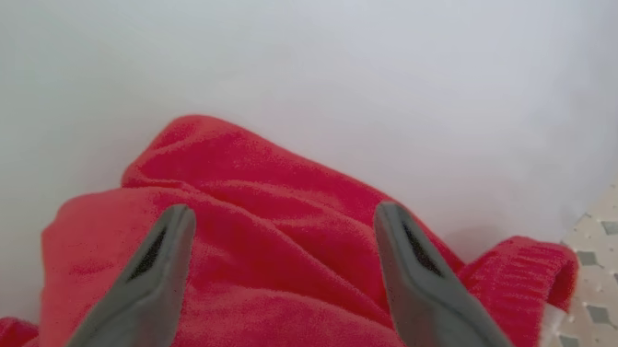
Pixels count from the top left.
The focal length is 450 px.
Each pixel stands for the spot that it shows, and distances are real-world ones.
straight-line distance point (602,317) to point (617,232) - 33 millimeters
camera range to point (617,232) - 177 millimeters
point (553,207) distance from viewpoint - 194 millimeters
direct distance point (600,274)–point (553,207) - 31 millimeters
